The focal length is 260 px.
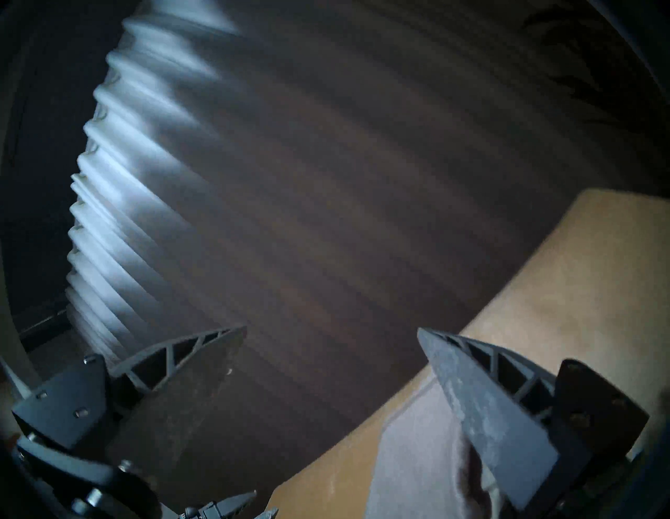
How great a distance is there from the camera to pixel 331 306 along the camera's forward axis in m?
1.114

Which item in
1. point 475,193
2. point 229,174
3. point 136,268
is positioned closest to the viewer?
point 475,193

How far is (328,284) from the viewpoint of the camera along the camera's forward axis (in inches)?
42.89

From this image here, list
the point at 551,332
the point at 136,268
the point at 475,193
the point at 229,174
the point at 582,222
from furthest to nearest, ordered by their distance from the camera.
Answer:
the point at 136,268 > the point at 229,174 > the point at 475,193 > the point at 582,222 > the point at 551,332

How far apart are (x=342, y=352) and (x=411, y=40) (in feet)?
4.160

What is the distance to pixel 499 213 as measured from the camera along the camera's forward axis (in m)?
0.838

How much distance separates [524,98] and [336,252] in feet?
2.854

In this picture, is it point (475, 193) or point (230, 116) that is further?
point (230, 116)

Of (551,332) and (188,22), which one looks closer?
(551,332)

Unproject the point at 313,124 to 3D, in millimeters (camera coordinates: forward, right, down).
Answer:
(924, -66, -504)

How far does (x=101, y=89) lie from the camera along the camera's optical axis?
1.170 meters

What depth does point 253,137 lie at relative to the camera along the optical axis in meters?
1.010

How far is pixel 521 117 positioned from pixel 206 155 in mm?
1257

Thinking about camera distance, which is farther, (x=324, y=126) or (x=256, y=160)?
(x=256, y=160)

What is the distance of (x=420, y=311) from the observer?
1.017 metres

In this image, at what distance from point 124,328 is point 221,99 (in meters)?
1.668

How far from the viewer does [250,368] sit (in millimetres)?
1348

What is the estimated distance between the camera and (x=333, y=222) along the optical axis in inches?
39.64

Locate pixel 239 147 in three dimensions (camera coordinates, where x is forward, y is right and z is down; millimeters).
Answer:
(1042, -387, -471)

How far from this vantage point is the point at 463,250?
2.977 feet

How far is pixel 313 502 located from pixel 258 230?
961 mm

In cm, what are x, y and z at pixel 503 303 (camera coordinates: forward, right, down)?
(40.8, 29.5, 7.6)

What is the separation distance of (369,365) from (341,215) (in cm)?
68.8
